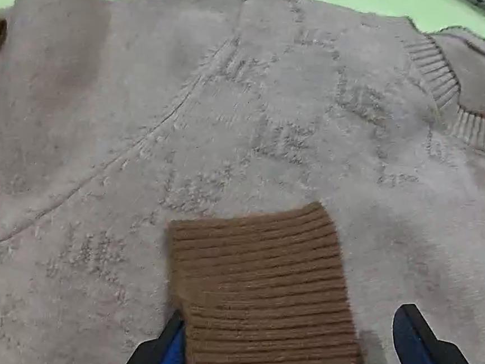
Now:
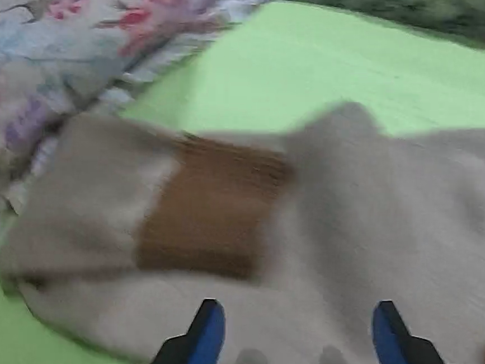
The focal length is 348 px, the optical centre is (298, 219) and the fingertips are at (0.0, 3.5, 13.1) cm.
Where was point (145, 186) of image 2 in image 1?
out of view
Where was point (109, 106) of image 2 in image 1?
out of view
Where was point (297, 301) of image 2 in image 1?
out of view
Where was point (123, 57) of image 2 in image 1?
out of view
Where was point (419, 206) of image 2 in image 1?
[115, 54]
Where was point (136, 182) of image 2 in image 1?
out of view
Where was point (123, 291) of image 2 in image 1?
out of view
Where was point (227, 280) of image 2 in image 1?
out of view
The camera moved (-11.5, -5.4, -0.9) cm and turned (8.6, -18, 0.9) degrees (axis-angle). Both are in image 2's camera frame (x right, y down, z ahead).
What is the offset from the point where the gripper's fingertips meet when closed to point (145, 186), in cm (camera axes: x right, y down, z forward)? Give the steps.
Match in image 1: out of view, so can't triangulate
Estimated depth: about 18.3 cm
Right of the camera: about -8.6 cm
Down from the camera: about -1.9 cm
Offset = (right, down, depth) - fingertips = (-8.6, -1.9, 18.3) - (0.0, 3.5, 13.1) = (-8.6, -5.4, 5.2) cm
Is that point where the fingertips would close? no
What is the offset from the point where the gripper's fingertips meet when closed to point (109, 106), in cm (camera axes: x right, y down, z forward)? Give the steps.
Match in image 1: out of view, so can't triangulate
Estimated depth: about 22.9 cm
Right of the camera: about -14.5 cm
Down from the camera: about -8.7 cm
Offset = (right, down, depth) - fingertips = (-14.5, -8.7, 22.9) - (0.0, 3.5, 13.1) = (-14.5, -12.2, 9.8) cm
Is that point where the fingertips would close? no
